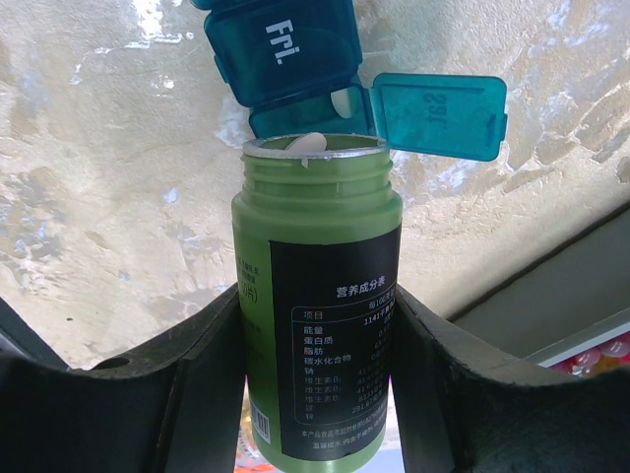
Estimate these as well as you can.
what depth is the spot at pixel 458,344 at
The camera is 0.086 m from the spot at pixel 458,344.

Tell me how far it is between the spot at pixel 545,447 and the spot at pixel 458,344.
Best guess: 0.038 m.

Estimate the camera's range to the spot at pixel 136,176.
Somewhere near 0.163 m.

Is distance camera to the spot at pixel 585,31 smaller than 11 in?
yes

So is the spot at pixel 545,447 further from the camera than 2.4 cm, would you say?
yes

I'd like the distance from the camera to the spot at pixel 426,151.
About 0.127 m.

